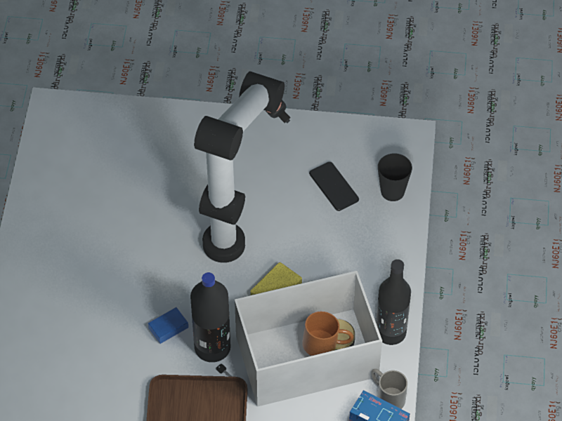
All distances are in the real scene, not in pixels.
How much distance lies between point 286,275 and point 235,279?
13.1 centimetres

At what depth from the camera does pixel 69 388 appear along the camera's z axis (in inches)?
169.27

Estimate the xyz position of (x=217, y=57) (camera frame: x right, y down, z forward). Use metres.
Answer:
(-0.205, -0.495, 5.829)

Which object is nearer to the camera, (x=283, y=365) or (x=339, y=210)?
(x=283, y=365)

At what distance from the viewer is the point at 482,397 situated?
512.8cm

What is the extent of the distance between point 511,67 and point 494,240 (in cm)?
67.5

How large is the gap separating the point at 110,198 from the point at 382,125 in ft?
2.422

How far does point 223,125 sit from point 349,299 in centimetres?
56.5

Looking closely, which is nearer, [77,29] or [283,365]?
[283,365]

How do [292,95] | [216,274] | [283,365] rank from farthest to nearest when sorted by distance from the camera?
[292,95] → [216,274] → [283,365]

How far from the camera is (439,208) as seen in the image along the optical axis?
5.495m

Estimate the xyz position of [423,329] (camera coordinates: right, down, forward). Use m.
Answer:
(0.415, 0.346, 5.254)

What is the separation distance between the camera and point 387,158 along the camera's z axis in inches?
179.72

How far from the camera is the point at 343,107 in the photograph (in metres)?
5.713

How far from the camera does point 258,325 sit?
14.298ft

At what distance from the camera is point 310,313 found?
172.38 inches

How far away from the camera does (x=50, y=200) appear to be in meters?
4.607
